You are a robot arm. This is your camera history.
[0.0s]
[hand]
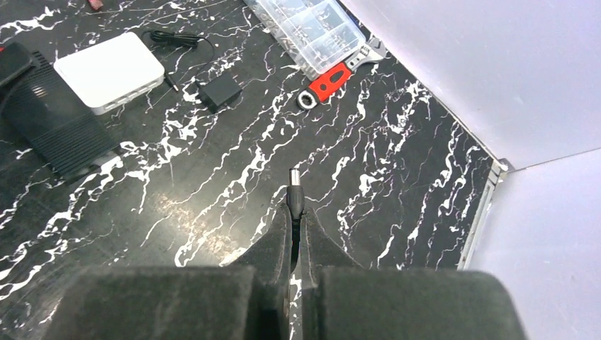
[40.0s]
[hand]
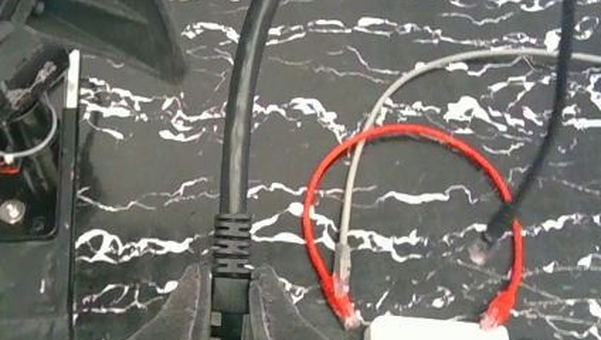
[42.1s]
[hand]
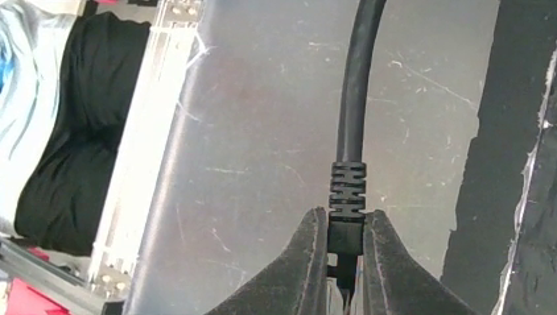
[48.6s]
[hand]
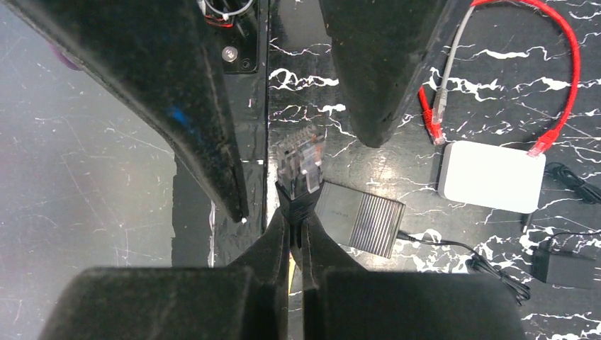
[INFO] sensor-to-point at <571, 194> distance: 0.360 m
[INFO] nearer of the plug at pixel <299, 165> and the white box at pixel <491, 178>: the plug
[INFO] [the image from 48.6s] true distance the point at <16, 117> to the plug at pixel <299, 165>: 0.523 m
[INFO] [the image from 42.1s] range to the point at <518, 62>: 0.458 m
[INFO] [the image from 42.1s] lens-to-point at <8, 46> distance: 0.983 m
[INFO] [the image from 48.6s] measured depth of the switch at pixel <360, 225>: 0.356 m
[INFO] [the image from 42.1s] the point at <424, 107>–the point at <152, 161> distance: 0.373 m
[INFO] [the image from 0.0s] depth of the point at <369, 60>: 0.594 m
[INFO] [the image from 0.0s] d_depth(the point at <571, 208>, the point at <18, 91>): 0.197 m
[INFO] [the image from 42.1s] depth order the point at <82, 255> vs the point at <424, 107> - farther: the point at <82, 255>
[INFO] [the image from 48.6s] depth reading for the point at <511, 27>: 0.366 m
